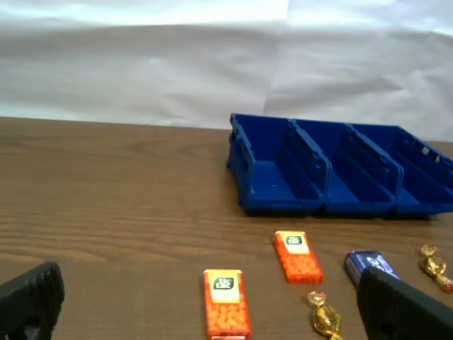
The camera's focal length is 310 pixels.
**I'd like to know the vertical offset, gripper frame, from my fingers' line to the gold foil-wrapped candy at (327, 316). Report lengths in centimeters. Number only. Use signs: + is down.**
+16.3

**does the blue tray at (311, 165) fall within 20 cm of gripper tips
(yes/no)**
No

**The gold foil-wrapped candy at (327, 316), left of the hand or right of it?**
right

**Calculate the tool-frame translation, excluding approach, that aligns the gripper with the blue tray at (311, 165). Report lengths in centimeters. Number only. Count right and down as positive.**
+12.2, +10.0

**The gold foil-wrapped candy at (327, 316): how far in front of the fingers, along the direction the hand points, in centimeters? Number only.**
12.0

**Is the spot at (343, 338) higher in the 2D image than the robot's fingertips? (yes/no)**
No

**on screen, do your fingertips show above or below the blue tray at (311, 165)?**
Below

